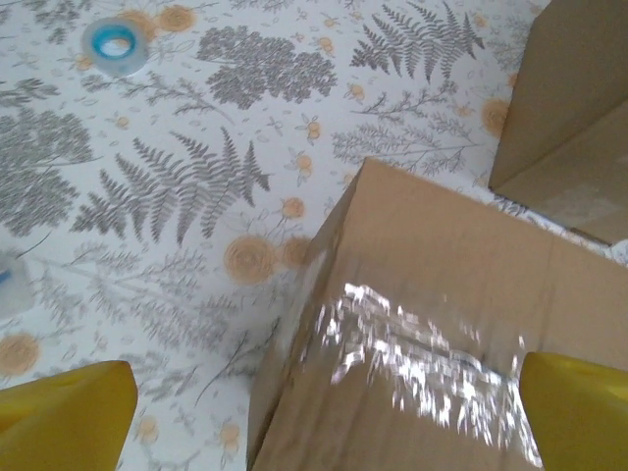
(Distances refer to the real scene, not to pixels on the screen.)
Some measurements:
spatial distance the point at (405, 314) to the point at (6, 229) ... 30 cm
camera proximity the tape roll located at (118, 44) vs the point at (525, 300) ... The point at (525, 300)
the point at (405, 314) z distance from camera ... 15 cm
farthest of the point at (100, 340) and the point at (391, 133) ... The point at (391, 133)
